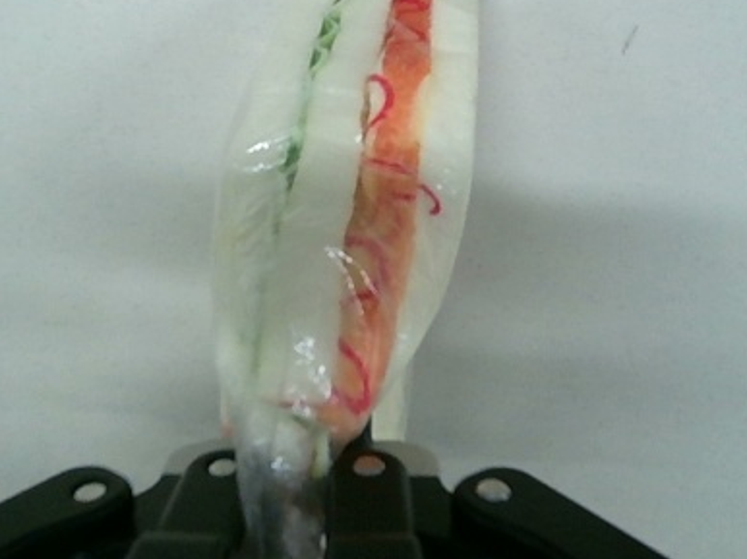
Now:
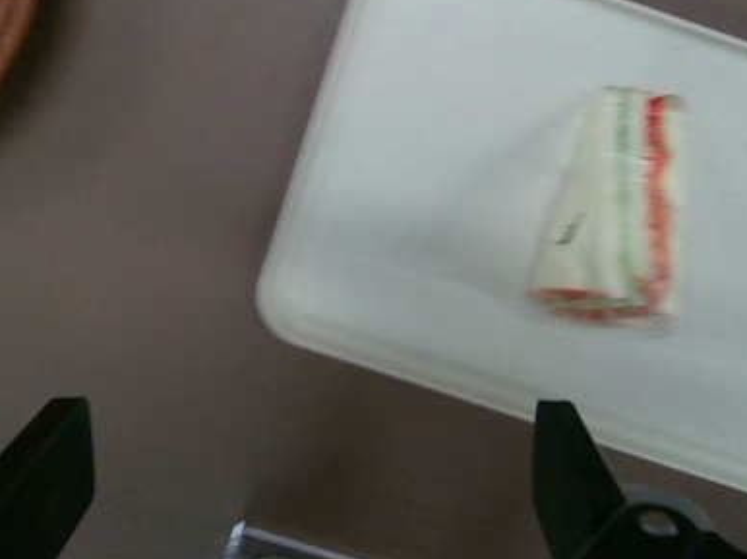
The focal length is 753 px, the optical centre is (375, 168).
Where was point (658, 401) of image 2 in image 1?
hidden
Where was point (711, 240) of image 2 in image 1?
[582, 229]
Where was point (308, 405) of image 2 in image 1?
out of view
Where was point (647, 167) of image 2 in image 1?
[373, 100]
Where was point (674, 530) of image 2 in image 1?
on the gripper
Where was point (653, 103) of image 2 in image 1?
out of view
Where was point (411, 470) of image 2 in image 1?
out of view
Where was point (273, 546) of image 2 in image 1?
out of view
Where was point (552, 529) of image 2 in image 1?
on the gripper
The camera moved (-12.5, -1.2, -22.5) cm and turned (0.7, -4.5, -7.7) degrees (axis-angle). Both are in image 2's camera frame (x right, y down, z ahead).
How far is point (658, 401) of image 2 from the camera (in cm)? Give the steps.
Match in image 1: hidden, so can't triangulate
Estimated depth ≈ 47.8 cm
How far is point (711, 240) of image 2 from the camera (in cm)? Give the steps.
Match in image 1: (582, 229)
Lens distortion: small
With the camera's turn undone = (582, 229) rotated by (-0.7, 4.5, 7.7) degrees = (636, 272)
Disparity in x = 636 − 711 = -75 px
Pixels from centre = 636 − 375 = 261 px
Depth = (focal length × move right − pixels from centre × move ahead) / disparity = (753 × (-12.5) − 261 × (-22.5)) / (-75) = (-9412.5 − (-5872.5)) / (-75) = -3540 / (-75) = 47.2 cm
